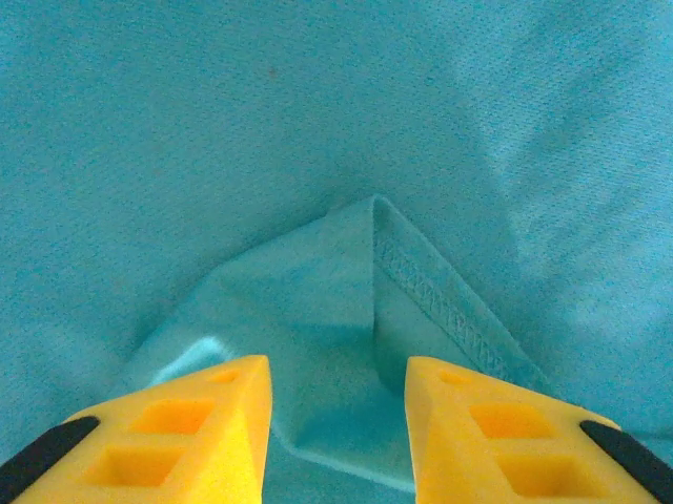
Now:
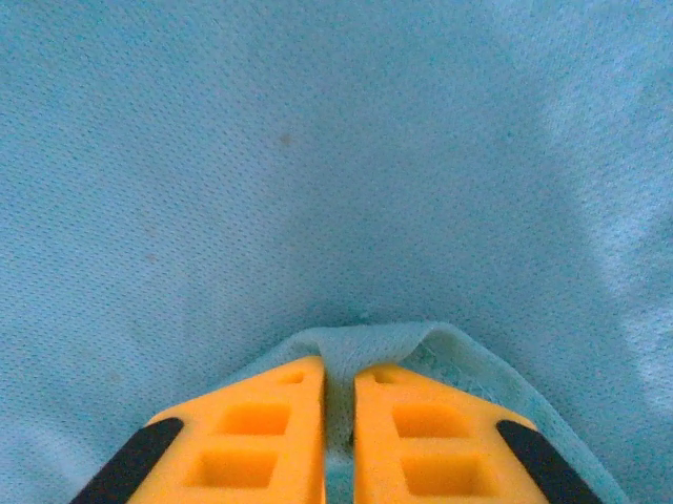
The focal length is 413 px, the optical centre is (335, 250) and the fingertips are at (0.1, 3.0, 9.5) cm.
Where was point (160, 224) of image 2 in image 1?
[164, 142]
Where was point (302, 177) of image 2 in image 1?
[284, 103]
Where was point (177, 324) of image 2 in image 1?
[174, 232]
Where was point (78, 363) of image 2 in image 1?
[85, 270]
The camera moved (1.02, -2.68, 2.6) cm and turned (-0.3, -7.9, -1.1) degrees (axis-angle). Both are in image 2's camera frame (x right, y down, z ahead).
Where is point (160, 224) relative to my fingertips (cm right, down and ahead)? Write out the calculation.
Match in image 1: (164, 142)
Lens distortion: small
With the camera's turn undone = (164, 142) rotated by (0.3, 7.9, 1.1) degrees = (229, 142)
Parallax in y = 142 − 224 = -82 px
Pixels from centre = 142 − 250 = -108 px
Depth = (focal length × move down − pixels from centre × move ahead) / parallax = (413 × (-2.68) − (-108) × 2.6) / (-82) = (-1106.84 − (-280.8)) / (-82) = -826.04 / (-82) = 10.1 cm
Right of the camera = (x − centre x) × depth / focal length = (160 − 335) × 10.1 / 413 = -4.3 cm
Down from the camera = (y − centre y) × depth / focal length = (224 − 250) × 10.1 / 413 = -0.6 cm
From the fingertips = (right, down, depth) − fingertips = (-4.3, -0.6, 10.1) − (0.1, 3.0, 9.5) = (-4.4, -3.6, 0.6) cm
Between the fingers? no
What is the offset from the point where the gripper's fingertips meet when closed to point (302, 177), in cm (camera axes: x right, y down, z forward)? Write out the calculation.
Match in image 1: (284, 103)
Lens distortion: small
With the camera's turn undone = (284, 103) rotated by (0.3, 7.9, 1.1) degrees = (344, 101)
Parallax in y = 101 − 177 = -76 px
Pixels from centre = 101 − 250 = -149 px
Depth = (focal length × move down − pixels from centre × move ahead) / parallax = (413 × (-2.68) − (-149) × 2.6) / (-76) = (-1106.84 − (-387.4)) / (-76) = -719.44 / (-76) = 9.5 cm
Right of the camera = (x − centre x) × depth / focal length = (302 − 335) × 9.5 / 413 = -0.8 cm
Down from the camera = (y − centre y) × depth / focal length = (177 − 250) × 9.5 / 413 = -1.7 cm
From the fingertips = (right, down, depth) − fingertips = (-0.8, -1.7, 9.5) − (0.1, 3.0, 9.5) = (-0.9, -4.7, 0.0) cm
Between the fingers? no
